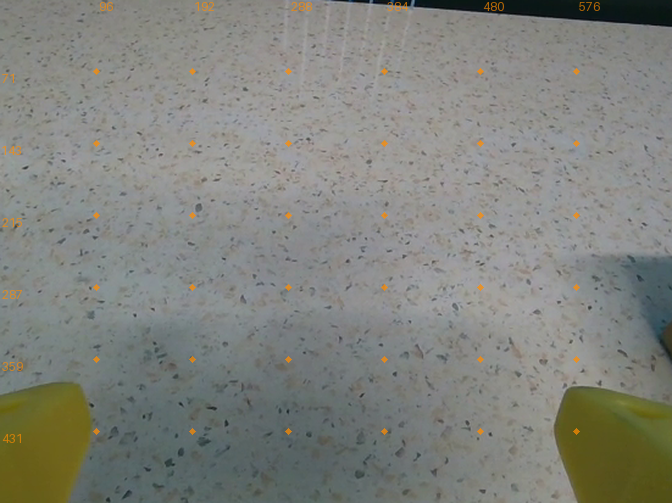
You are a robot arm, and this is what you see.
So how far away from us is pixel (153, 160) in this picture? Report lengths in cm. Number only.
24.3
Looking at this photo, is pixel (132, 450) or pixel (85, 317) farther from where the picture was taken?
pixel (85, 317)
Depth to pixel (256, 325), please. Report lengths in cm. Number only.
18.9
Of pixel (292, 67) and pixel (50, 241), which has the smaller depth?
pixel (50, 241)
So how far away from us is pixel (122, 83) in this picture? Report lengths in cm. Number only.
28.3
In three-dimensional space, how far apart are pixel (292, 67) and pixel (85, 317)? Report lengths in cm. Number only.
21.1
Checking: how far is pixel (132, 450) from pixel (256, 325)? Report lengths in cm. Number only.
6.1
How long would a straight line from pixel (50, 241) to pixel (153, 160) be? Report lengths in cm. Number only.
6.6
